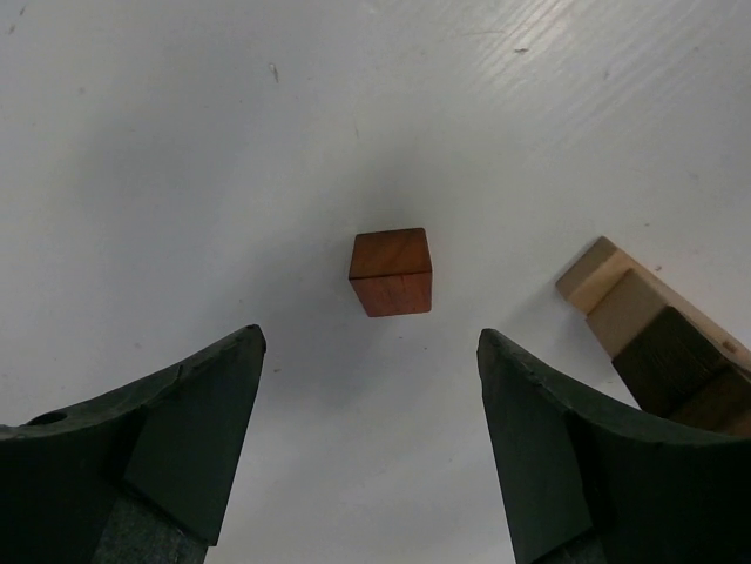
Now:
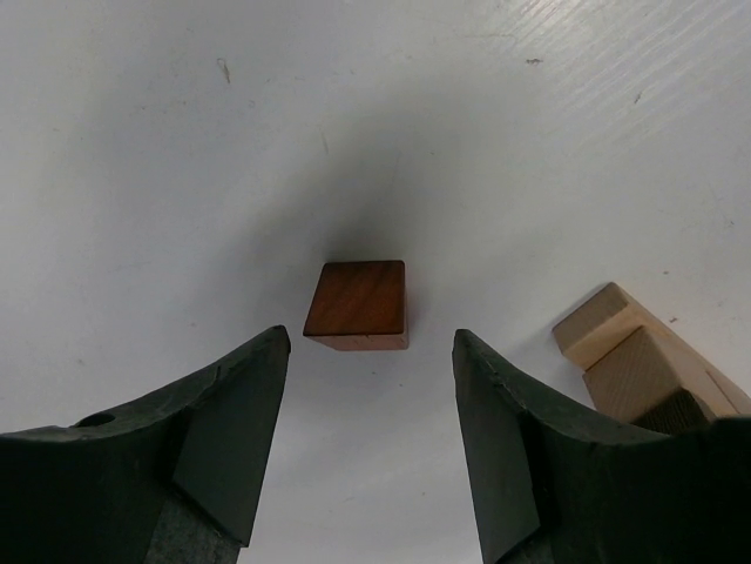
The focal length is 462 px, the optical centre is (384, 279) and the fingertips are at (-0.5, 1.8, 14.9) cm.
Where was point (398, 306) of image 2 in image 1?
[425, 256]
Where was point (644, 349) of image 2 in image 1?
[635, 285]
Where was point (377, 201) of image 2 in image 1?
[400, 179]
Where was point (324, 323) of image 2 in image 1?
[365, 270]
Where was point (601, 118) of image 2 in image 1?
[578, 94]
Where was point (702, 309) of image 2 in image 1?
[681, 257]
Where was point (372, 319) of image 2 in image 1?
[405, 265]
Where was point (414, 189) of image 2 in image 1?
[431, 165]
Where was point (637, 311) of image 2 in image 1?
[626, 257]
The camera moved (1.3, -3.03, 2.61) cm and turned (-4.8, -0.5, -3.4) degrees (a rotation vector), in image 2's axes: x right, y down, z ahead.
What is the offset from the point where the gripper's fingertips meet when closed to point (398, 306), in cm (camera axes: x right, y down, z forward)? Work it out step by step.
Same point in image 1: (425, 256)
Lens distortion: small
Corrected for the turn = (425, 256) rotated by (4.8, 0.5, 3.4) degrees = (432, 220)
Disparity in y = 220 - 306 = -86 px
Pixels from centre = 220 - 279 = -59 px
Depth = (focal length · move down - pixels from centre · move ahead) / disparity = (462 · (-3.03) - (-59) · 2.61) / (-86) = (-1399.86 - (-153.99)) / (-86) = -1245.87 / (-86) = 14.5 cm
Right of the camera = (x - centre x) · depth / focal length = (398 - 384) · 14.5 / 462 = 0.4 cm
Down from the camera = (y - centre y) · depth / focal length = (306 - 279) · 14.5 / 462 = 0.8 cm
Offset = (right, down, depth) - fingertips = (0.4, 0.8, 14.5) - (-0.5, 1.8, 14.9) = (0.9, -1.0, -0.4) cm
If I closed now, would that point be between the fingertips? maybe
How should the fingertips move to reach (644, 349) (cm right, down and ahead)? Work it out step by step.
Same point in image 1: (635, 285)
Lens distortion: small
Corrected for the turn = (635, 285) rotated by (4.8, 0.5, 3.4) degrees = (641, 261)
Disparity in y = 261 - 349 = -88 px
Pixels from centre = 261 - 279 = -18 px
Depth = (focal length · move down - pixels from centre · move ahead) / disparity = (462 · (-3.03) - (-18) · 2.61) / (-88) = (-1399.86 - (-46.98)) / (-88) = -1352.88 / (-88) = 15.4 cm
Right of the camera = (x - centre x) · depth / focal length = (644 - 384) · 15.4 / 462 = 8.7 cm
Down from the camera = (y - centre y) · depth / focal length = (349 - 279) · 15.4 / 462 = 2.3 cm
Offset = (right, down, depth) - fingertips = (8.7, 2.3, 15.4) - (-0.5, 1.8, 14.9) = (9.2, 0.5, 0.5) cm
If I closed now, would that point be between the fingertips? no
